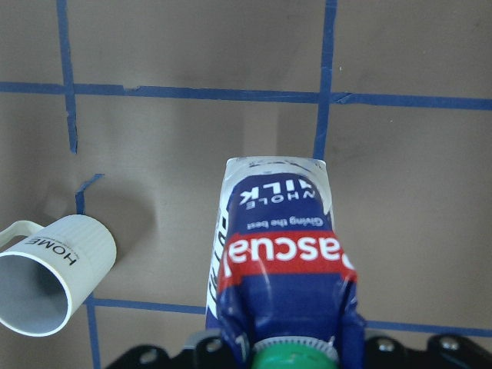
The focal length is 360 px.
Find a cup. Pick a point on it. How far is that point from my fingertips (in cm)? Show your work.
Where the fingertips would meet: pixel (273, 313), depth ~ 16.0 cm
Cup: pixel (51, 269), depth ~ 29.4 cm
Ahead = object depth - fingertip depth = 29.4 - 16.0 = 13.4 cm
Right of the fingertips ~ -17.3 cm
Down from the fingertips ~ 1.2 cm
Distance = sqrt(ahead**2 + right**2 + down**2) = sqrt(13.4**2 + (-17.3)**2 + 1.2**2) = 21.9 cm
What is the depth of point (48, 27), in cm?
33.2
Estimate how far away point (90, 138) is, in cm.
35.9
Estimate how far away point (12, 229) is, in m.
0.365
